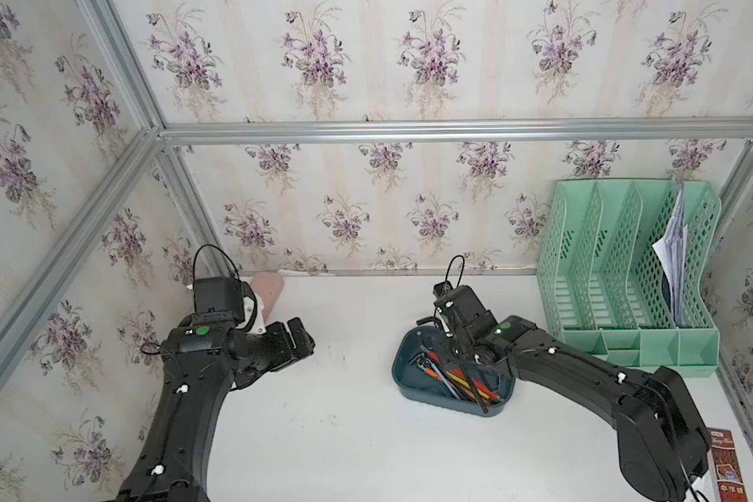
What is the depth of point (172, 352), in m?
0.553
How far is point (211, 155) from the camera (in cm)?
102.3
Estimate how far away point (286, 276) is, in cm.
124.3
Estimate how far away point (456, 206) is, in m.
1.140
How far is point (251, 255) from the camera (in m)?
1.226
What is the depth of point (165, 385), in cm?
52.0
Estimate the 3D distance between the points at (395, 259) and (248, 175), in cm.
39.0
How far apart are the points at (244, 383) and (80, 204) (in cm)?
39.4
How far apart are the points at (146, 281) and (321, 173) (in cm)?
41.5
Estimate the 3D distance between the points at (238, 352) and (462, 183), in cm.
67.2
